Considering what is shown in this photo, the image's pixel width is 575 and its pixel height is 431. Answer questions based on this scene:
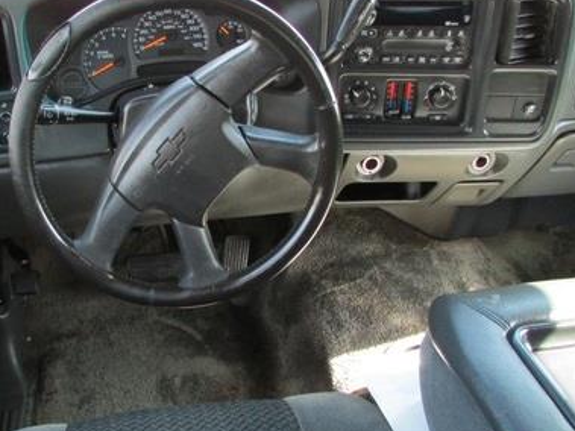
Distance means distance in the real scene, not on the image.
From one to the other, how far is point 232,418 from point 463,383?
38 cm

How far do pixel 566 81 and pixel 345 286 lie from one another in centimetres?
80

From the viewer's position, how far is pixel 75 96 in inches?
62.4

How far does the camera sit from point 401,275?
2.32 meters

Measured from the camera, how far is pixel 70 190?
1742 millimetres

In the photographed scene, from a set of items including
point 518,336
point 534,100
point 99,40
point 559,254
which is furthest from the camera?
point 559,254

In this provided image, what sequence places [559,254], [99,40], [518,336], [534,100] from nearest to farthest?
[518,336] → [99,40] → [534,100] → [559,254]

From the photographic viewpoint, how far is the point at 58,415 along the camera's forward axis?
2027 millimetres

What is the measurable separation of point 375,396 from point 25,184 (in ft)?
2.36

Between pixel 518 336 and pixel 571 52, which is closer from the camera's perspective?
pixel 518 336

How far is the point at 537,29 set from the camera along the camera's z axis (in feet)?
5.94

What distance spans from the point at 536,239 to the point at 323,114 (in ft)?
4.92

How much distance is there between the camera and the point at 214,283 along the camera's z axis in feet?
4.48

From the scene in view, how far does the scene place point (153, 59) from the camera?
1.61 m

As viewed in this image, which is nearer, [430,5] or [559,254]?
[430,5]

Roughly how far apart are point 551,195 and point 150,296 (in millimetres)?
1434

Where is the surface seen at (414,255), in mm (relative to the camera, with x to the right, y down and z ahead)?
(373, 119, 2382)

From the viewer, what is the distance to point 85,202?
1771 mm

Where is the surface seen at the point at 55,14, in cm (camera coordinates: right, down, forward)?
(-48, -41, 161)

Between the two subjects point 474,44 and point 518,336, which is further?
point 474,44

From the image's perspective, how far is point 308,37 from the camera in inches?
67.8

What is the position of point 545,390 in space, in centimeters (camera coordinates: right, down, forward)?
(35, 24, 110)

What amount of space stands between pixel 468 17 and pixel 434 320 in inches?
30.4
